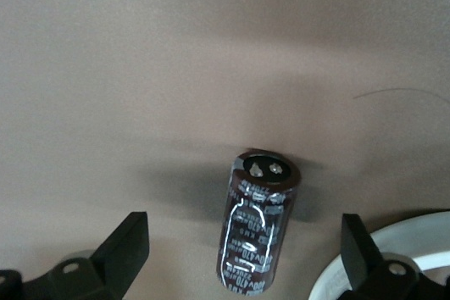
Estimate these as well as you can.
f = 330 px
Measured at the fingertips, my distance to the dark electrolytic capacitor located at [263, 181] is 0.045m.
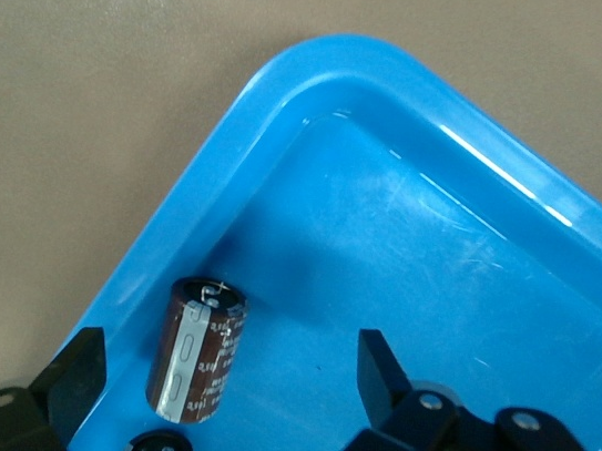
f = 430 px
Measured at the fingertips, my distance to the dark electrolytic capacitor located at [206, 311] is 0.029m.
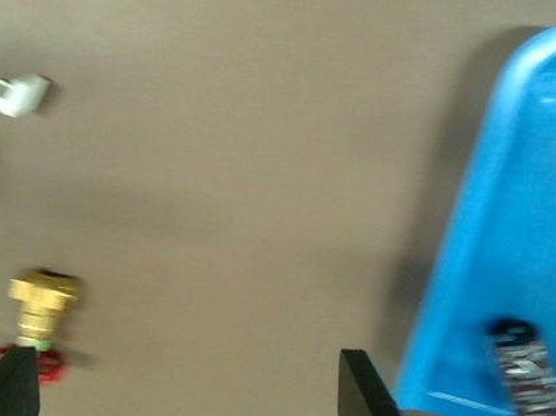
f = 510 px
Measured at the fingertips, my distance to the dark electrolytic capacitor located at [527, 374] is 0.234m.
